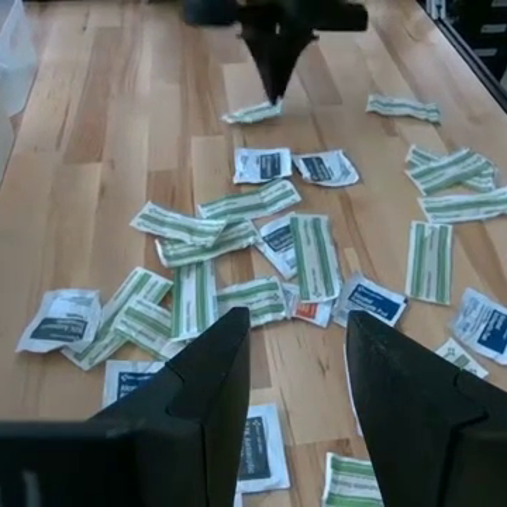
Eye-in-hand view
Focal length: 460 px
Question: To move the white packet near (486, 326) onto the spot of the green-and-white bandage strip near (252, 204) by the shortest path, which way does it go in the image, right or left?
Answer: Left

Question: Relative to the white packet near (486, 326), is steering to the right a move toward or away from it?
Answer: Toward

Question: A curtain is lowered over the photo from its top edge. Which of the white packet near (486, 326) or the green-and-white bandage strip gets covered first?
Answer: The green-and-white bandage strip

